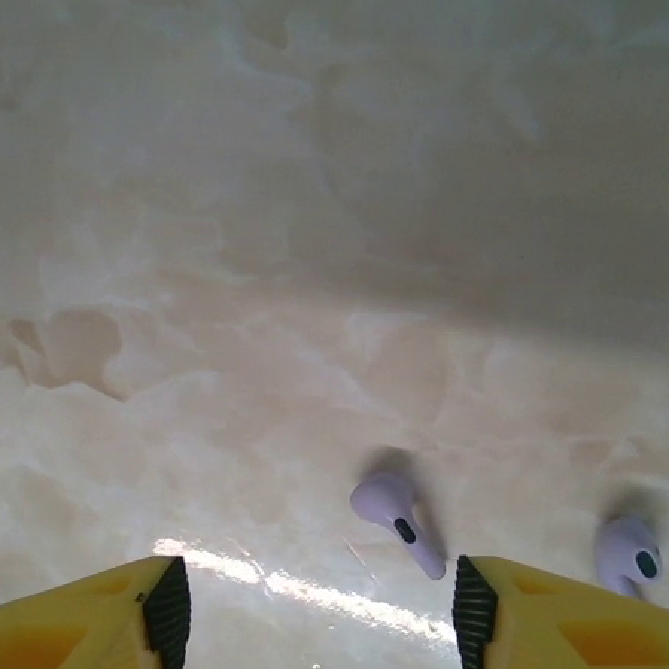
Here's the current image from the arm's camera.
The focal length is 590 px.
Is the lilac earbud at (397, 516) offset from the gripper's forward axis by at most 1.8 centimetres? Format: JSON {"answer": false}
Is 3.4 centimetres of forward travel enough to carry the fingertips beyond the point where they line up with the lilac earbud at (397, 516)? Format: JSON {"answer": false}
